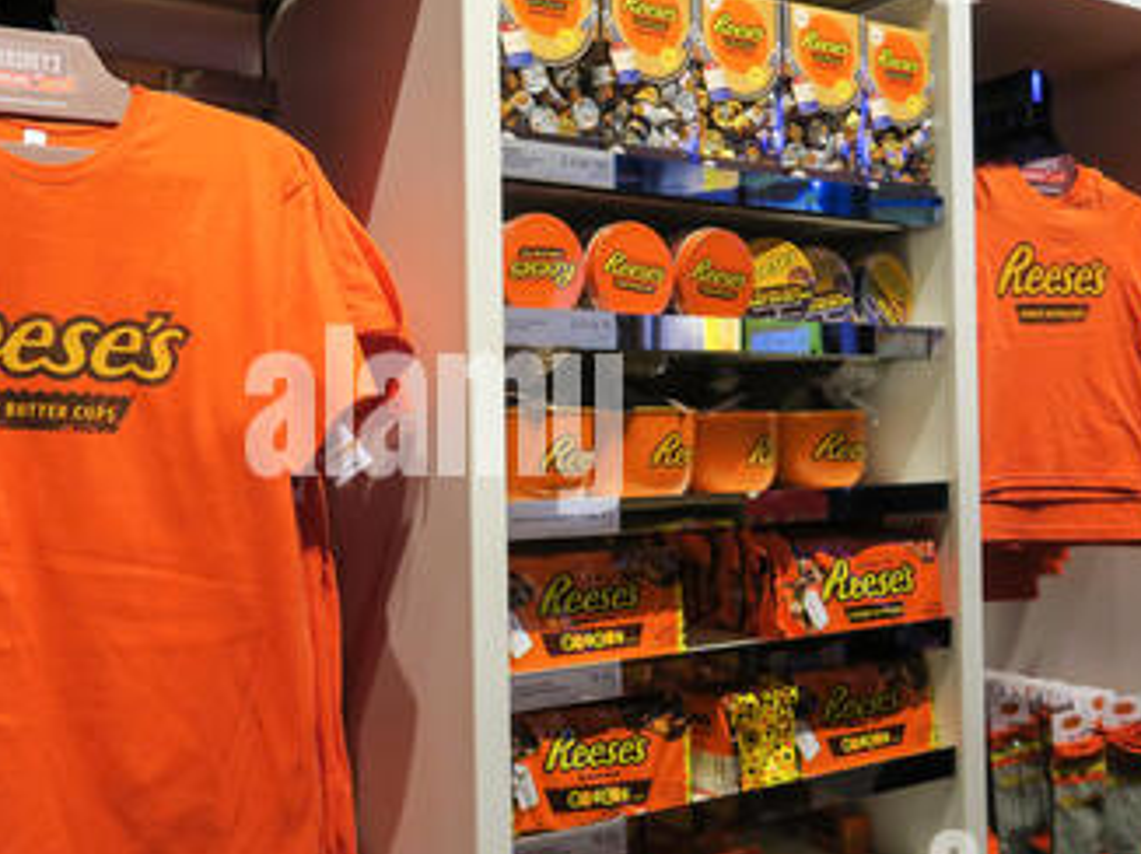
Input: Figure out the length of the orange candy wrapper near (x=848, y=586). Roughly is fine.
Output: 0.2 m
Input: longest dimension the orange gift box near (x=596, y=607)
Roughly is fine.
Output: 0.2 m
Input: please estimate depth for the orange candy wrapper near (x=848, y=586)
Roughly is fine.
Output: 1.8 m
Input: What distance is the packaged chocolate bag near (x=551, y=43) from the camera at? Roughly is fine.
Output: 1.6 m
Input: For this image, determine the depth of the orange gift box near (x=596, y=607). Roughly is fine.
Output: 1.7 m
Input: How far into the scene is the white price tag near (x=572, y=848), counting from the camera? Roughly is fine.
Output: 1.6 m
